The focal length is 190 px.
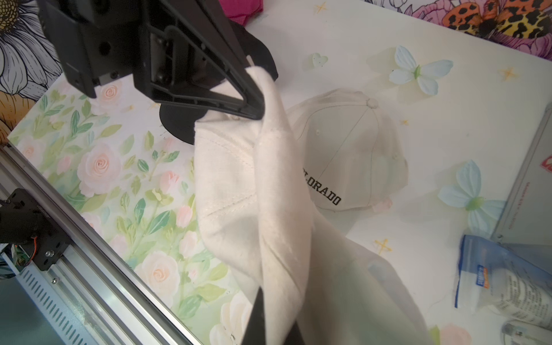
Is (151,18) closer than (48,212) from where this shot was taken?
Yes

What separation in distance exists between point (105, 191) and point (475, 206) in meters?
0.673

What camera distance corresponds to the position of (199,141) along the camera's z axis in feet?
0.466

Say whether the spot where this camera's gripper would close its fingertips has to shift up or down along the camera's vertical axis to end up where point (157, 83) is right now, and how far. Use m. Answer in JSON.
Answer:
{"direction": "up", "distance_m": 0.112}

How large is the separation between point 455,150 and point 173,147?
524 millimetres

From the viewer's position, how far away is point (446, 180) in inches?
12.48

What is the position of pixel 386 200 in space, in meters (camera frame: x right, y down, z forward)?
(0.193, 0.031, 0.322)

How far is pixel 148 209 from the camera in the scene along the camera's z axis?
378 millimetres

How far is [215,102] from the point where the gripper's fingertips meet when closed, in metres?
0.116

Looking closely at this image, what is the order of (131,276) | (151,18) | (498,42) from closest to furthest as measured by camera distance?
(151,18)
(131,276)
(498,42)

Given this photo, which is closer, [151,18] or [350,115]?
[151,18]

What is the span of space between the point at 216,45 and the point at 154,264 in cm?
36.9

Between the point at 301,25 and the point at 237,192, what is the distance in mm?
468

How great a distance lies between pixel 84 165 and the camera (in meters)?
0.426

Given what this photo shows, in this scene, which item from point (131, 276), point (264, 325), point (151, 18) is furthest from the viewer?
point (131, 276)

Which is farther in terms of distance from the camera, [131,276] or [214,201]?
[131,276]

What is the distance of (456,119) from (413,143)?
0.086 m

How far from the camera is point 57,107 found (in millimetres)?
481

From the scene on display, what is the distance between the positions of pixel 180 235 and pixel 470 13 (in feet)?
2.231

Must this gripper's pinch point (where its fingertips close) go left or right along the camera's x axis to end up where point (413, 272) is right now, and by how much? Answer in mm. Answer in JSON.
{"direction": "right", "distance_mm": 216}

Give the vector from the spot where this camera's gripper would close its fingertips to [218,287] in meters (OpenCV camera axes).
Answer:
(-0.088, 0.119, 0.231)

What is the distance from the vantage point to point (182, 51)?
126 millimetres

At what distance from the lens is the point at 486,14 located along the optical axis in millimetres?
363

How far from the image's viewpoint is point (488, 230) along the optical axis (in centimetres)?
29.1

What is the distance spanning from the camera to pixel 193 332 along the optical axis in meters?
0.317

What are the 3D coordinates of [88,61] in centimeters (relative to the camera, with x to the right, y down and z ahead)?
(-10.1, -6.2, 10.7)

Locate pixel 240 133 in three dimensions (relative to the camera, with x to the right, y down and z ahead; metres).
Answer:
(-0.021, -0.030, 0.136)
